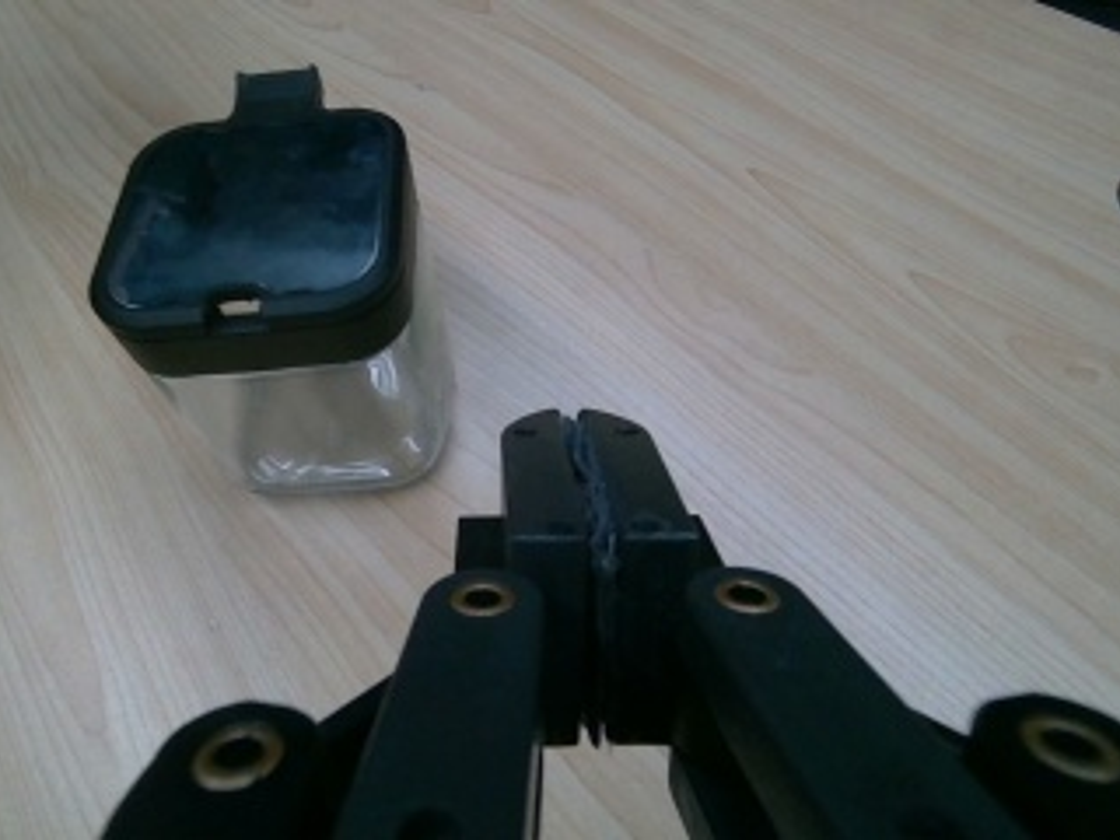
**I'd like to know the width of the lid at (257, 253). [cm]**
My estimate is 7.5 centimetres.

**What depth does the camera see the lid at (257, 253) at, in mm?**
Looks like 177 millimetres.

